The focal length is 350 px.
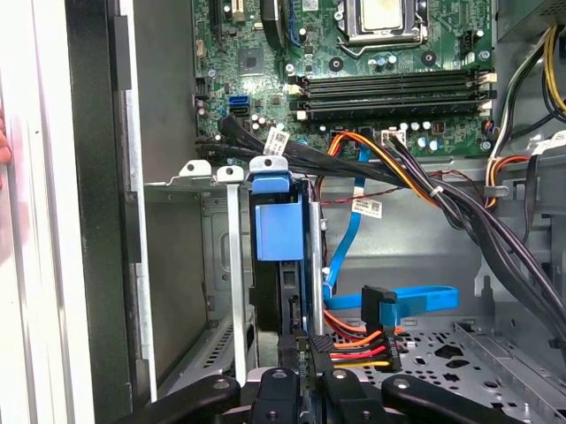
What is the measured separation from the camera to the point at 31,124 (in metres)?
0.340

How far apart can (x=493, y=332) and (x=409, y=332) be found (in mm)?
68

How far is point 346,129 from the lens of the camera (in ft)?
0.942

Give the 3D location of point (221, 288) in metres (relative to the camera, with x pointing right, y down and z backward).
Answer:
(-0.055, 0.065, -0.322)

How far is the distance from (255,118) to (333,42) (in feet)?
0.302

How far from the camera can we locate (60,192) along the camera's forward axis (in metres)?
0.341

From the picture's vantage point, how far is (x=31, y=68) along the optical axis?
337mm

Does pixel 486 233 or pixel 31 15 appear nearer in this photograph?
pixel 486 233

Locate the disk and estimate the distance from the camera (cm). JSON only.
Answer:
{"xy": [279, 230], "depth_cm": 16.2}

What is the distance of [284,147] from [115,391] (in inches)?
6.40

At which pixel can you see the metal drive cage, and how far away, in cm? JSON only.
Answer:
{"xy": [199, 172], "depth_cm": 16.2}

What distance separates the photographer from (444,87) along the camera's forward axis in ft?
0.910

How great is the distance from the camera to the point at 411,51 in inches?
11.28

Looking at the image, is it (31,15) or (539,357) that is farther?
(31,15)

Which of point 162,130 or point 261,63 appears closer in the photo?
point 162,130

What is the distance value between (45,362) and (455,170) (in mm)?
431

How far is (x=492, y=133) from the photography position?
11.00 inches

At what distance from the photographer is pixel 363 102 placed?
0.925ft

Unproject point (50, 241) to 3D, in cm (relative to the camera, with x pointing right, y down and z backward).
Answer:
(-22.9, 2.4, -34.4)
